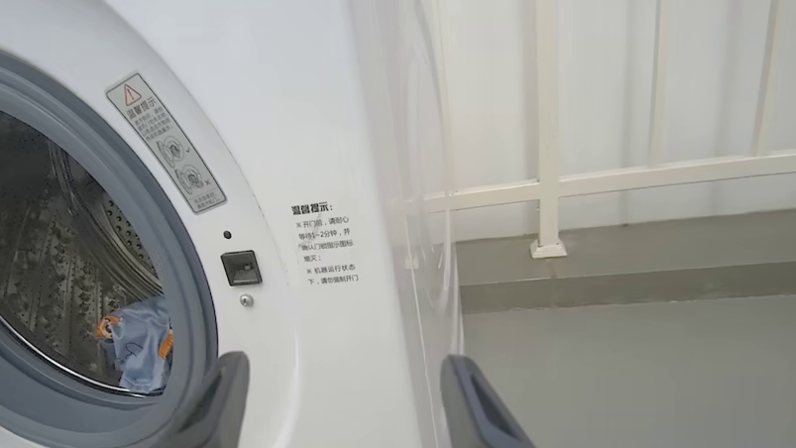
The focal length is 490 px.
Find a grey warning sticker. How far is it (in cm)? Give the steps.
Position in the image: (134, 98)
Opposite edges: (121, 81), (214, 205)
Apparent size = √((214 − 121)² + (205 − 81)²) = 155 px
Actual size ≈ 8.1 cm
Depth = focal length × actual size ÷ apparent size = 490 × 8.1 ÷ 155 = 25.6 cm
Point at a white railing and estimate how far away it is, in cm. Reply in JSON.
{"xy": [482, 197], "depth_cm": 100.0}
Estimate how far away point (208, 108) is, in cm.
23.7
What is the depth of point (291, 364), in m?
0.32
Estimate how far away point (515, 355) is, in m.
0.92
